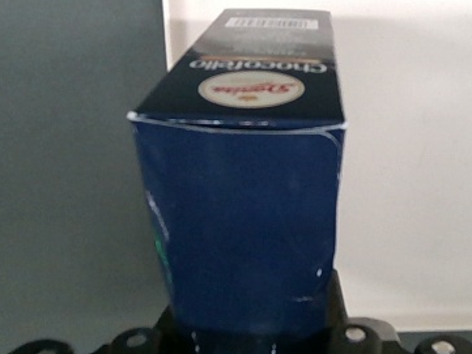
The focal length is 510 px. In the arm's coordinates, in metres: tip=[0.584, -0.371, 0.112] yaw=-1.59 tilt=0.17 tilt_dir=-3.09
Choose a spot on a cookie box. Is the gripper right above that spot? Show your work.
Cookie box: pixel (242, 197)
Where the gripper would land: (256, 286)
Gap right in the image ≈ 0.003 m
Gap up in the image ≈ 0.060 m
Image right, in the arm's axes = (cos(yaw), sin(yaw)) = (cos(-1.59), sin(-1.59)) = (-0.019, -1.000)
Image up, in the arm's axes = (-sin(yaw), cos(yaw)) = (1.000, -0.019)
Move = gap right × image right + gap up × image up = 0.003 × (-0.019, -1.000) + 0.060 × (1.000, -0.019) = (0.060, -0.004) m
New position = tip + move = (0.584, -0.371) + (0.060, -0.004) = (0.644, -0.375) m
Distance to move = √(0.060² + (-0.004)²) = 0.060 m
Lined up (within 0.02 m)? 0.060 ≥ 0.02, so no
